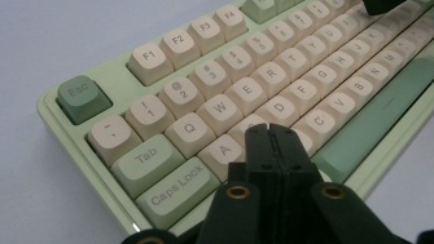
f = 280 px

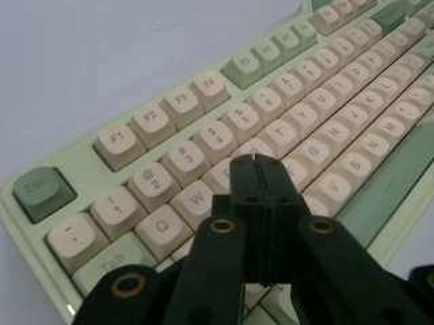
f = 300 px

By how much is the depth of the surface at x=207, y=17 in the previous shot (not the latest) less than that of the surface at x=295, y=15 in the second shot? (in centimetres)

10.2 cm.

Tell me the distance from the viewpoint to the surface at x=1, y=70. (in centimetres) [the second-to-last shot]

19.3 cm.

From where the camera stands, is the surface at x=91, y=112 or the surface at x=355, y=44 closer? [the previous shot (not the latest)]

The surface at x=91, y=112.

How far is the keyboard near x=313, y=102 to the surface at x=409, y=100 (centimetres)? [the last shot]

6.4 cm.

